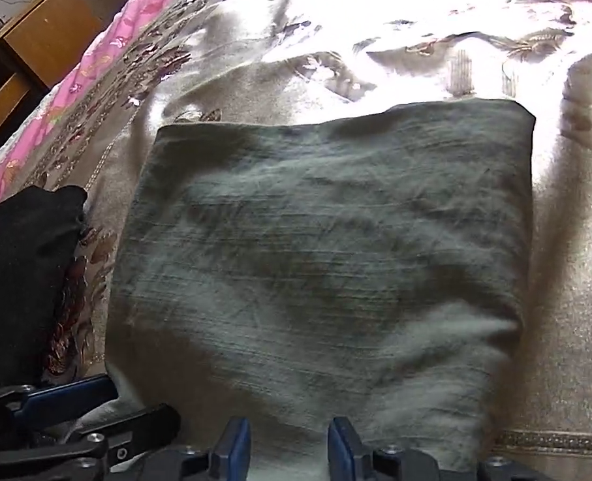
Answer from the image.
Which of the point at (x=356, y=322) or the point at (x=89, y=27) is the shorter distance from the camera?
Looks like the point at (x=356, y=322).
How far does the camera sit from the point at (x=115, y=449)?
It's about 16.5 cm away.
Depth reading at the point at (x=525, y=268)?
It's about 16.4 cm away.
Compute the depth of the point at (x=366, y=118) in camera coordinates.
23.4 cm, roughly.
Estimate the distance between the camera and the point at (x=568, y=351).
Roughly 15.8 cm from the viewpoint.
